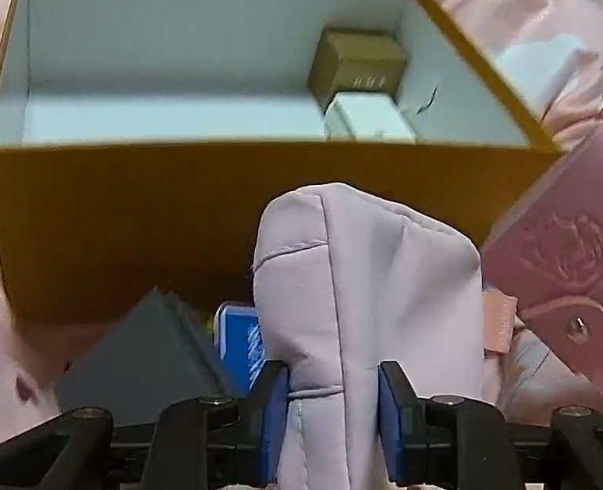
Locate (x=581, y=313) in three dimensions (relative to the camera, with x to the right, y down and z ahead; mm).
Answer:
(111, 28, 212)

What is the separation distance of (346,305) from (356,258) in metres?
0.013

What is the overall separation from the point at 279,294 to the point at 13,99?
0.788 feet

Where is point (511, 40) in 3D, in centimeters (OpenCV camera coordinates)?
(20.3, -20.0, 51.6)

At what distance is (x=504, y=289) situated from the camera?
0.224 m

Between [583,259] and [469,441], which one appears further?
[583,259]

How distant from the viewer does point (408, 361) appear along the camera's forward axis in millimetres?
162

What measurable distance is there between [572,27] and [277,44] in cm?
29.8

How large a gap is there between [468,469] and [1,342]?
26.0cm

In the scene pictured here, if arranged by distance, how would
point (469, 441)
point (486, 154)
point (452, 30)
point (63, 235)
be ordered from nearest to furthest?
point (469, 441), point (63, 235), point (486, 154), point (452, 30)

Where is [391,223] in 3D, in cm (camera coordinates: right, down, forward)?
(2.6, -0.6, 16.7)

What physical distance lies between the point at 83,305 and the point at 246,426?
20.0 centimetres

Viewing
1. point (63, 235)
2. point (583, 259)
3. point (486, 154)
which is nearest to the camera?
point (583, 259)

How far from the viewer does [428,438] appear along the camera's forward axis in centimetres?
10.2

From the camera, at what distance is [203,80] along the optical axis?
45.2 cm

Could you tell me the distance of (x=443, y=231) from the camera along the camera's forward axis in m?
0.183

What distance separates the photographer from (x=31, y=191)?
21.4 cm

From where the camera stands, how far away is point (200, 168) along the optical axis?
0.235 meters

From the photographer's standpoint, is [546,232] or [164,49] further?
[164,49]

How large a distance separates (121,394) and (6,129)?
5.74 inches

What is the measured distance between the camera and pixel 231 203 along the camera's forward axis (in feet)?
0.836

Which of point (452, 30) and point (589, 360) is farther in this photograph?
point (452, 30)

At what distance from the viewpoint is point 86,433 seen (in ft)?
0.283
